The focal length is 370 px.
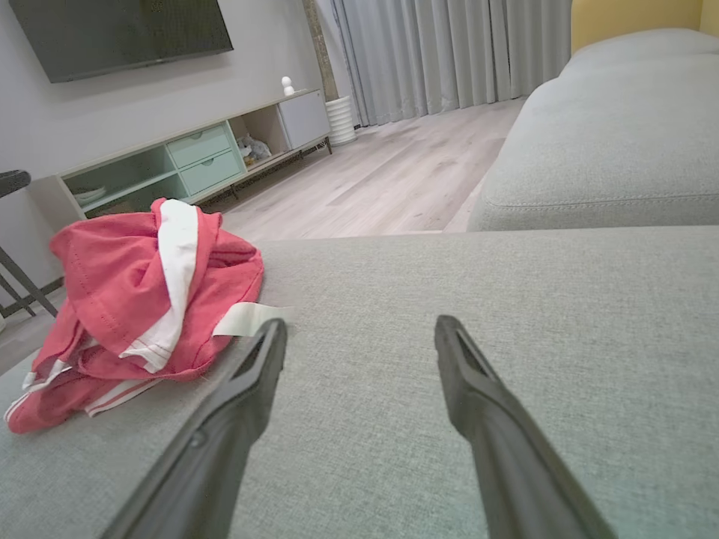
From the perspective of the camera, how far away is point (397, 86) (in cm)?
362.8

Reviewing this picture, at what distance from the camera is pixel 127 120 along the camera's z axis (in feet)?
6.853

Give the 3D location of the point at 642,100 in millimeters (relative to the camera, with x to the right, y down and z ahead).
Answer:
(498, -297, 662)

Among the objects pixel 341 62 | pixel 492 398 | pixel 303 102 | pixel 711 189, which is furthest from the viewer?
pixel 341 62

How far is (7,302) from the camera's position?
1697 millimetres

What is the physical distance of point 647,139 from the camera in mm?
504

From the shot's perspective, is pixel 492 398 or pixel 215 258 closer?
pixel 492 398

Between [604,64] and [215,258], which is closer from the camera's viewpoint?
[215,258]

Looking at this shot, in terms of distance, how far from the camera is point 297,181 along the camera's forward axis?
252.1 cm

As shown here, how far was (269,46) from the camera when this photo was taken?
9.457 ft

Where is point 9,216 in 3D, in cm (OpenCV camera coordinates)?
(-163.7, -25.0, 168.1)

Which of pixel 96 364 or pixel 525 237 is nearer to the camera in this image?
pixel 96 364

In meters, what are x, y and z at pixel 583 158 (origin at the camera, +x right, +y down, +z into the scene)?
(0.307, -0.152, 0.516)

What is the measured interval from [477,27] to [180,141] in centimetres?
253.8

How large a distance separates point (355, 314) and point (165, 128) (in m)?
2.467

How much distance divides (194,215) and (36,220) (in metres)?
2.035

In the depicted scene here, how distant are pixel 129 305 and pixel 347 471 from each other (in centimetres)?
18.9

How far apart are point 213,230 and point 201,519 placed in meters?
0.307

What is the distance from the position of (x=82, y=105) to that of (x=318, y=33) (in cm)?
192.2

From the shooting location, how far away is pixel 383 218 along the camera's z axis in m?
1.531

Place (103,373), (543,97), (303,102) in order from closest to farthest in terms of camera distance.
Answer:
1. (103,373)
2. (543,97)
3. (303,102)

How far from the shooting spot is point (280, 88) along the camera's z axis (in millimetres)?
2989

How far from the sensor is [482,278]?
0.904 ft
